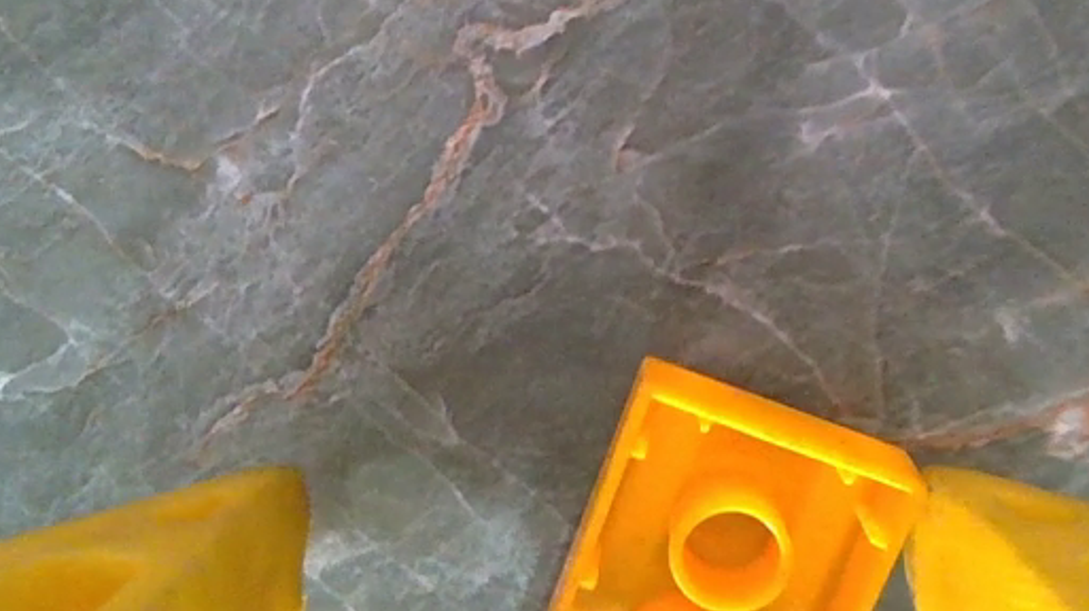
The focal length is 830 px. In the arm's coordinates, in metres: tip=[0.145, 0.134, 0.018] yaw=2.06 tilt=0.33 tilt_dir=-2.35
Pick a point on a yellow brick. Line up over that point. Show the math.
Yellow brick: pixel (739, 567)
Going straight down, the gripper lands at: (611, 506)
Offset right in the picture ≈ 0.015 m
Offset up in the picture ≈ -0.007 m
Picture right, in the arm's axes = (cos(yaw), sin(yaw)) = (cos(2.06), sin(2.06)) = (-0.470, 0.883)
Picture up, in the arm's axes = (-sin(yaw), cos(yaw)) = (-0.883, -0.470)
Move = offset right × picture right + offset up × picture up = 0.015 × (-0.470, 0.883) + (-0.007) × (-0.883, -0.470) = (-0.001, 0.017) m
New position = tip + move = (0.145, 0.134) + (-0.001, 0.017) = (0.144, 0.151) m
Distance to move = √((-0.001)² + 0.017²) = 0.017 m
Lined up already (within 0.02 m)? 0.017 < 0.02, so yes
